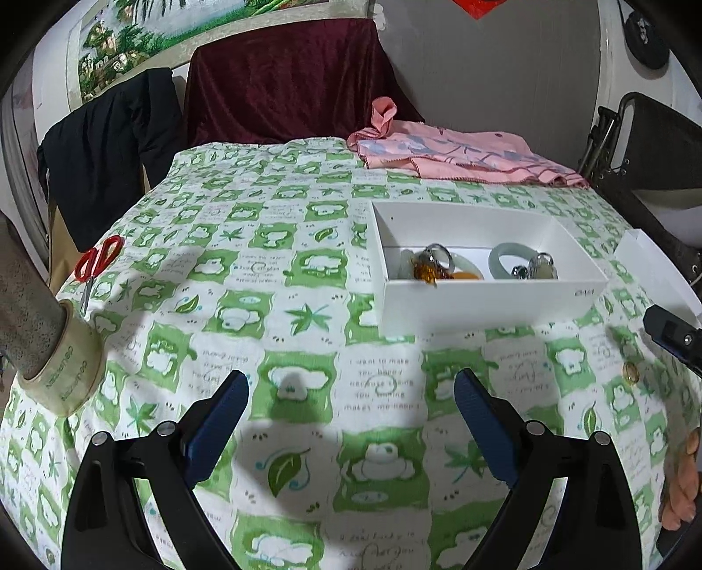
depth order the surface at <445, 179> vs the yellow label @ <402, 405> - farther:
no yellow label visible
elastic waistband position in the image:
can't see any elastic waistband
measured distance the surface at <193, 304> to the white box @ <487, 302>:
204 millimeters
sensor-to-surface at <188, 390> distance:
132 millimeters
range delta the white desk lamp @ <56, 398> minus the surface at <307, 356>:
no white desk lamp visible
